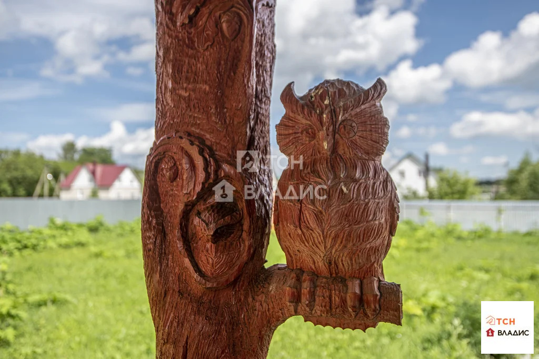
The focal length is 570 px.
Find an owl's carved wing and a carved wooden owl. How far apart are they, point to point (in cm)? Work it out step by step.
Owl's carved wing: pixel (392, 212), depth ≈ 89.7 cm
Carved wooden owl: pixel (337, 183), depth ≈ 86.7 cm
Gap in the image plane ≈ 10.1 cm
Depth gap = 89.7 − 86.7 = 3.0 cm
Total distance = √(gap in the image plane² + depth gap²) = √(10.1² + 3.0²) = 10.5 cm
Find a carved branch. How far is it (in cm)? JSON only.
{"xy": [325, 299], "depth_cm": 85.4}
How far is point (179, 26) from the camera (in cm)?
91.4
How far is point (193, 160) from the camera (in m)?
0.877
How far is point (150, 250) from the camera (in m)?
0.904
